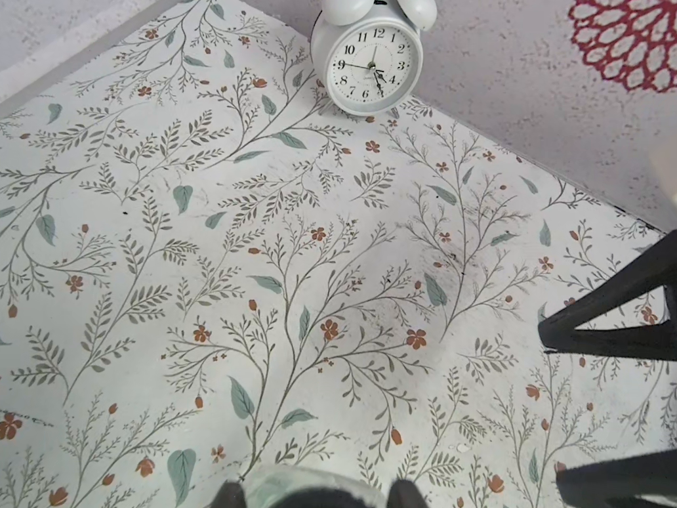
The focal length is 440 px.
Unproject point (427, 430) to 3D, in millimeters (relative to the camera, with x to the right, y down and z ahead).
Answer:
(67, 126, 338)

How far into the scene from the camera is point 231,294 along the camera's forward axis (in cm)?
36.6

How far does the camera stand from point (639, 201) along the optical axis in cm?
53.9

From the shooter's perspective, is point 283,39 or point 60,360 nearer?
point 60,360

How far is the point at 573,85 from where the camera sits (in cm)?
49.4

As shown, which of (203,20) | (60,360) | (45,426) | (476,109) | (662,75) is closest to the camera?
(45,426)

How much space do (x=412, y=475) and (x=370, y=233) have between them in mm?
195

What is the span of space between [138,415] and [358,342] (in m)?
0.172

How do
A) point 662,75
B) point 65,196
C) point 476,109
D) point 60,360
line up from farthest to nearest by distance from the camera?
1. point 476,109
2. point 662,75
3. point 65,196
4. point 60,360

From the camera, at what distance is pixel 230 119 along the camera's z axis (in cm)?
46.0

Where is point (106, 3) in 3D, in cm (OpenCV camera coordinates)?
(-27.6, -27.9, 51.4)

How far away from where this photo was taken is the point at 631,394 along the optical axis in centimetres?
38.3

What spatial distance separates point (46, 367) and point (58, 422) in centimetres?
4.0

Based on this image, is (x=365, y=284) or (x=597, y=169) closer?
(x=365, y=284)

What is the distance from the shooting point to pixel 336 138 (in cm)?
47.0

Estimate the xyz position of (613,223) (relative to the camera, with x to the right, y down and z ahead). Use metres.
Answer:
(0.289, -0.030, 0.474)

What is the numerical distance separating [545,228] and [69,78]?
0.515m

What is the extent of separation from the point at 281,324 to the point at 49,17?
40.7 cm

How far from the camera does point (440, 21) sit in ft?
1.714

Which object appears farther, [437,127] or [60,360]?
[437,127]

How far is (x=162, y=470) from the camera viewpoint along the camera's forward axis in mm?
297

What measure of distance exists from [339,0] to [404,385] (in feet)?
1.049

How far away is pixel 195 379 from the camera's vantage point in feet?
1.079
